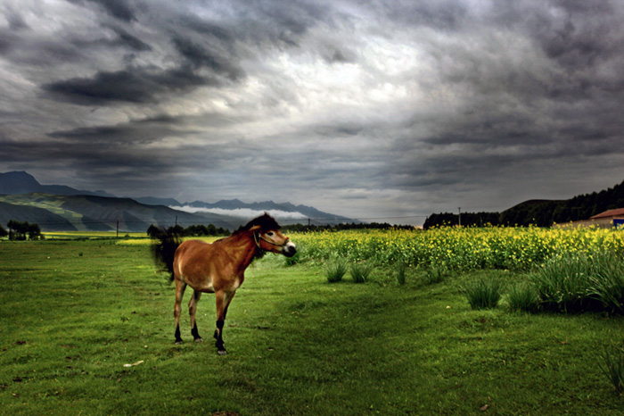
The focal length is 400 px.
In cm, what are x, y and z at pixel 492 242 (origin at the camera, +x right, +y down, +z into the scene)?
(683, 130, 1496)

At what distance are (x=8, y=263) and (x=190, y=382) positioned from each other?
18680 millimetres

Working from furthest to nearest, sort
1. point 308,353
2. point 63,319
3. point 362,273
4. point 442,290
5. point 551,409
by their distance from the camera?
point 362,273 > point 442,290 > point 63,319 > point 308,353 > point 551,409

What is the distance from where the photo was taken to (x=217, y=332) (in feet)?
20.8

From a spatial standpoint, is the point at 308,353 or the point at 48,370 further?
the point at 308,353

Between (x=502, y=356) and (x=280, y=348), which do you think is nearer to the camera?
(x=502, y=356)

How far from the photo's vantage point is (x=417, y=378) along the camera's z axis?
5949mm

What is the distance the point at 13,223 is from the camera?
44906 millimetres

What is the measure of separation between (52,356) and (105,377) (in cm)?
153

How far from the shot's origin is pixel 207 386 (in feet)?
17.2

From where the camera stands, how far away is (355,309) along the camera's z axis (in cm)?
1111

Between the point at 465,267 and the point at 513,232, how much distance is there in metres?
4.13

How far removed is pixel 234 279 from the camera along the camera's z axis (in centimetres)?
585

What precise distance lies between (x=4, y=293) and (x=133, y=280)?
422cm

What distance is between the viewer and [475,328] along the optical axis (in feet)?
25.6

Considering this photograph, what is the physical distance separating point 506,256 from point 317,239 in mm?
13370

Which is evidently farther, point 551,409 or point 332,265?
point 332,265

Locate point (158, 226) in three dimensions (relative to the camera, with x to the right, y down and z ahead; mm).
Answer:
(-2890, 343, 7430)

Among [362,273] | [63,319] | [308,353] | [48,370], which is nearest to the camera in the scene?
[48,370]

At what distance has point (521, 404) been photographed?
4676 mm

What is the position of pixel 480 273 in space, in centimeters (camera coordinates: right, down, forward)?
(553, 214, 1293)

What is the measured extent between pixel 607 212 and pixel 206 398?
46.7m

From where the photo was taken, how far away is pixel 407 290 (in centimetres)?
1293
